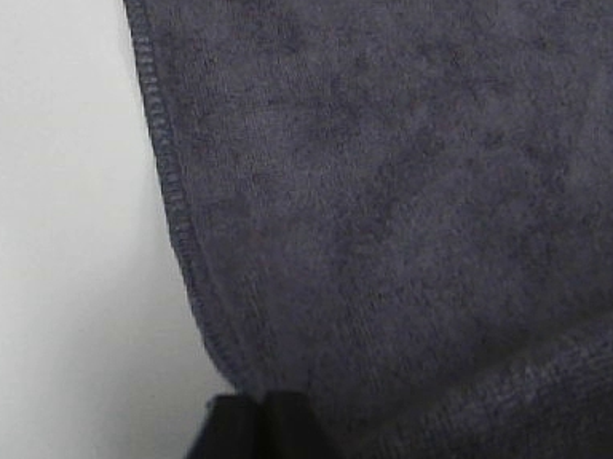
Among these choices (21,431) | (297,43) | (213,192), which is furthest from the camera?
(297,43)

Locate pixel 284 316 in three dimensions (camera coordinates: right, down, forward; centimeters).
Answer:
(-0.6, 2.2, 20.2)

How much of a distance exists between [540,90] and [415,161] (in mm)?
49

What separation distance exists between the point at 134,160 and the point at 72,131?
0.77 inches

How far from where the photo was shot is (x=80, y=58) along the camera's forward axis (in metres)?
0.23

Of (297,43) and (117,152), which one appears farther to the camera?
(297,43)

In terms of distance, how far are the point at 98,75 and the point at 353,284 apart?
9.6 cm

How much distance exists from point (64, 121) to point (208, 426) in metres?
0.14

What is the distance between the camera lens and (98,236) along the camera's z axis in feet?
0.68

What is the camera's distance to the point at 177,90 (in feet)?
0.75

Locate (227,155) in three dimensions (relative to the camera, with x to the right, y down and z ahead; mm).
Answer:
(-22, -21, 221)

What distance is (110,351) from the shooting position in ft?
0.64

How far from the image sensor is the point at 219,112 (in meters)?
0.23

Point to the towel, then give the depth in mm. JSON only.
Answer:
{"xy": [465, 137], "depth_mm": 234}

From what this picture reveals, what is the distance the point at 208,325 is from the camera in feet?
0.65

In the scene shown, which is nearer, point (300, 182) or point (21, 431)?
point (21, 431)

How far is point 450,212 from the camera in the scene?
22.2 cm

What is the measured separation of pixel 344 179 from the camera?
0.730 feet
